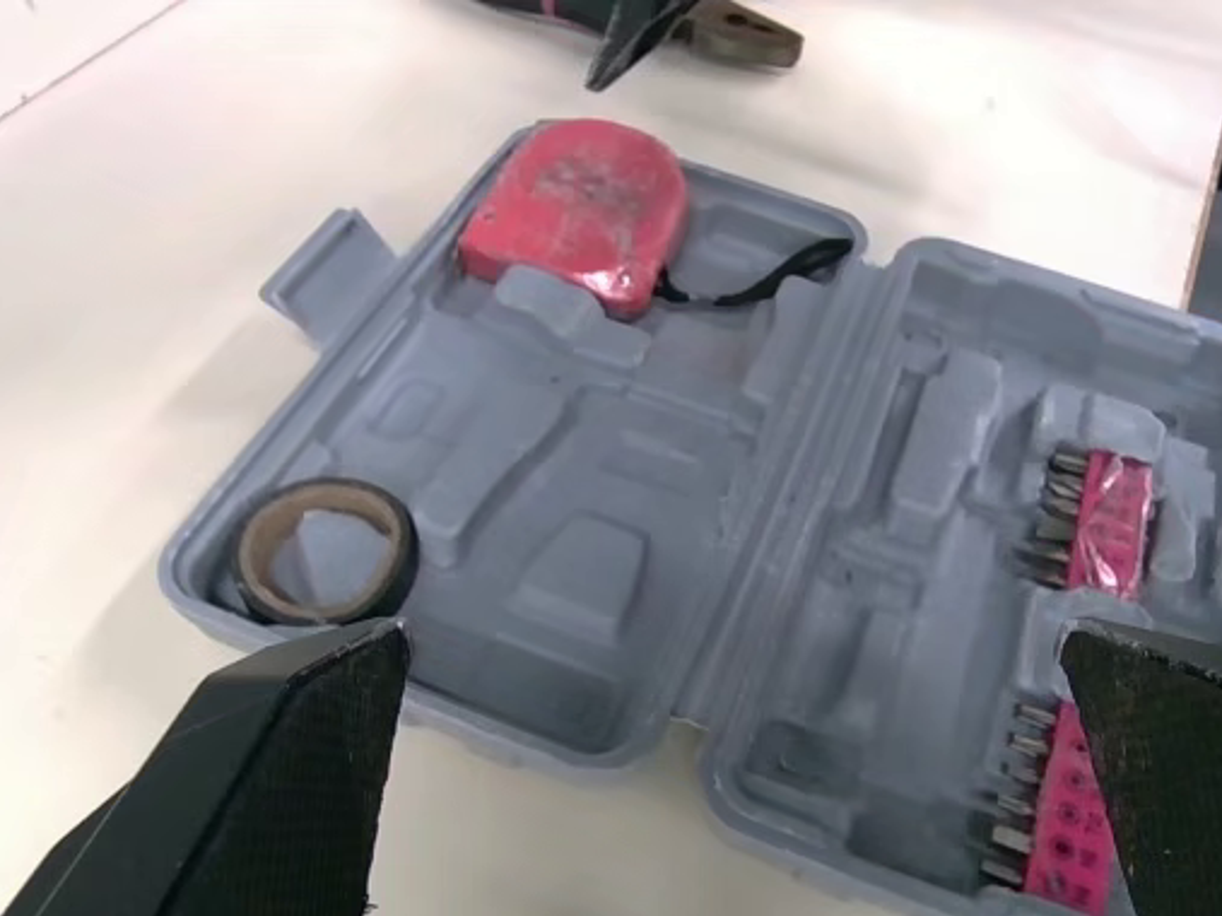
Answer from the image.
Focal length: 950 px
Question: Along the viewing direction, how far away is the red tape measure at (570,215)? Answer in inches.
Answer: The camera is 11.2 inches from the red tape measure at (570,215).

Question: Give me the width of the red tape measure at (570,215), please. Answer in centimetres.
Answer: Roughly 6.1 centimetres.

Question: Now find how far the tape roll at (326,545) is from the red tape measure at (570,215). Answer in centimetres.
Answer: 12.7 centimetres

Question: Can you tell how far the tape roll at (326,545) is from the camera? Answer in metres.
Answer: It's roughly 0.227 metres from the lens.

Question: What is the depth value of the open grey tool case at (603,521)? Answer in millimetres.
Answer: The camera is 237 millimetres from the open grey tool case at (603,521).

